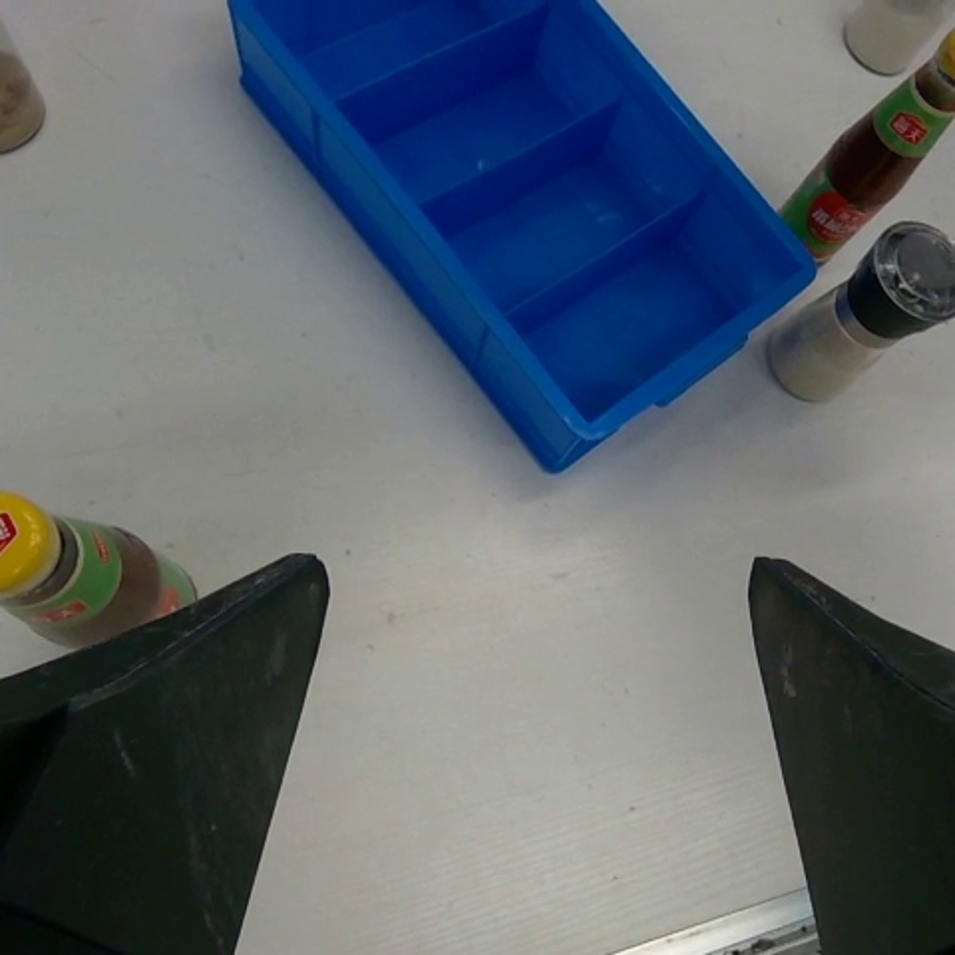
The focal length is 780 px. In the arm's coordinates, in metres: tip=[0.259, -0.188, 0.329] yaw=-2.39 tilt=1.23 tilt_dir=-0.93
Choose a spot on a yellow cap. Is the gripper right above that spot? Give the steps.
Yellow cap: pixel (0, 538)
Where the gripper would land: (400, 689)
Error right in the picture ≈ -0.140 m
Error up in the picture ≈ 0.029 m
Picture right, in the arm's axes = (cos(yaw), sin(yaw)) = (cos(-2.39), sin(-2.39)) = (-0.731, -0.683)
Picture up, in the arm's axes = (-sin(yaw), cos(yaw)) = (0.683, -0.731)
Move = error right · picture right + error up · picture up = -0.140 · (-0.731, -0.683) + 0.029 · (0.683, -0.731) = (0.122, 0.074) m
New position = tip + move = (0.259, -0.188) + (0.122, 0.074) = (0.381, -0.114) m
Length of the move = √(0.122² + 0.074²) = 0.143 m
Lined up (within 0.02 m)? 0.143 ≥ 0.02, so no
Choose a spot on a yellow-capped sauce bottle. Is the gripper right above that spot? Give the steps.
Yellow-capped sauce bottle: pixel (876, 158)
Where the gripper would land: (400, 689)
Error right in the picture ≈ 0.253 m
Error up in the picture ≈ 0.309 m
Picture right, in the arm's axes = (cos(yaw), sin(yaw)) = (cos(-2.39), sin(-2.39)) = (-0.731, -0.683)
Picture up, in the arm's axes = (-sin(yaw), cos(yaw)) = (0.683, -0.731)
Move = error right · picture right + error up · picture up = 0.253 · (-0.731, -0.683) + 0.309 · (0.683, -0.731) = (0.026, -0.399) m
New position = tip + move = (0.259, -0.188) + (0.026, -0.399) = (0.285, -0.587) m
Length of the move = √(0.026² + (-0.399)²) = 0.400 m
Lined up (within 0.02 m)? 0.400 ≥ 0.02, so no
